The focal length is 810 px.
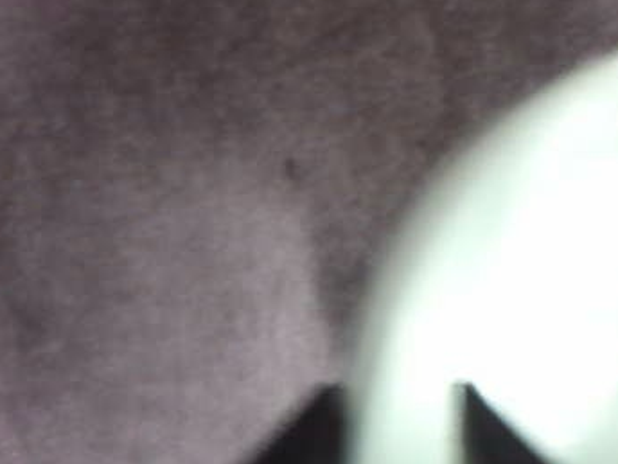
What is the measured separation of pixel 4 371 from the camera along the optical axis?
0.167 metres

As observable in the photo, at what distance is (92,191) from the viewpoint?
0.535 ft

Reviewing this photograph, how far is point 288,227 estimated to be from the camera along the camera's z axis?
0.169 meters

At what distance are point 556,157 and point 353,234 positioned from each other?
46mm

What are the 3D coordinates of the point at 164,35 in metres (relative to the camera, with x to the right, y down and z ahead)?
(-0.028, -0.038, 0.160)

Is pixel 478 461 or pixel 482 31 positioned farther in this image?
pixel 482 31

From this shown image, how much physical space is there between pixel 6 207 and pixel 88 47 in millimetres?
34

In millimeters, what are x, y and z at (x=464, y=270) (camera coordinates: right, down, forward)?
(33, 8, 172)

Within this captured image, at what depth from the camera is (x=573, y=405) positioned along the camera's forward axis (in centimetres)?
17.7

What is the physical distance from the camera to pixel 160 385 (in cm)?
17.1

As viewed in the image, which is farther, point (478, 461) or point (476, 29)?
point (476, 29)

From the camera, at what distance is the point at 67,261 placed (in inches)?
6.49

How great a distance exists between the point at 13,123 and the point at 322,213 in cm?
6.1

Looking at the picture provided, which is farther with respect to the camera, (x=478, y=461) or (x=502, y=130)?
(x=502, y=130)

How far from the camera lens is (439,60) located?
0.168 m

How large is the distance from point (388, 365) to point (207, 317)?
0.126 feet

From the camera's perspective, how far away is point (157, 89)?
0.162 meters

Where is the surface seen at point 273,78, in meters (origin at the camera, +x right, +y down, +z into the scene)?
(-0.007, -0.031, 0.164)

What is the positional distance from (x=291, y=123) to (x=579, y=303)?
7.3 centimetres

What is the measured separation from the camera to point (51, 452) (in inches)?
6.71

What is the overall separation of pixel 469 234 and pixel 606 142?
3.4 cm
